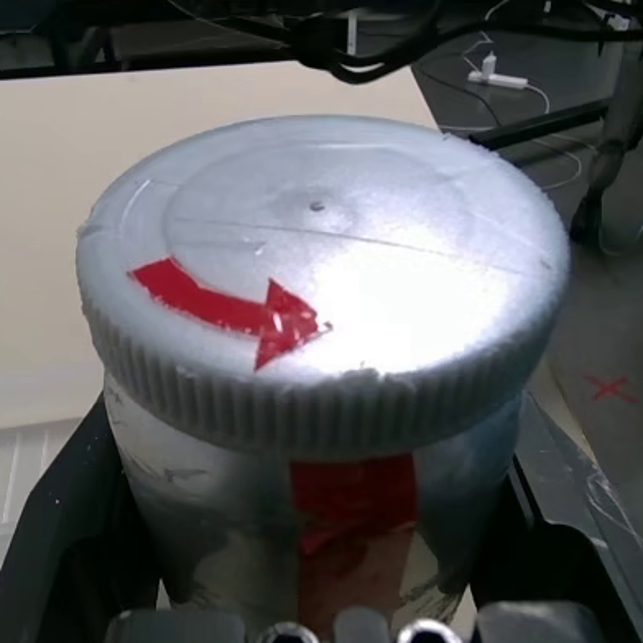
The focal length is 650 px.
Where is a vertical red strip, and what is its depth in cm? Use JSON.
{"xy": [357, 505], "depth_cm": 6.9}
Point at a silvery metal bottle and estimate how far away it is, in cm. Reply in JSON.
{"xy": [321, 296], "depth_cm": 6.7}
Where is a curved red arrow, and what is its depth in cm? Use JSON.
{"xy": [283, 321], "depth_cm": 6.5}
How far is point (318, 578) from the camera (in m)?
0.077
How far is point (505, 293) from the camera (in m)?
0.067
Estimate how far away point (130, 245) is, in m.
0.075
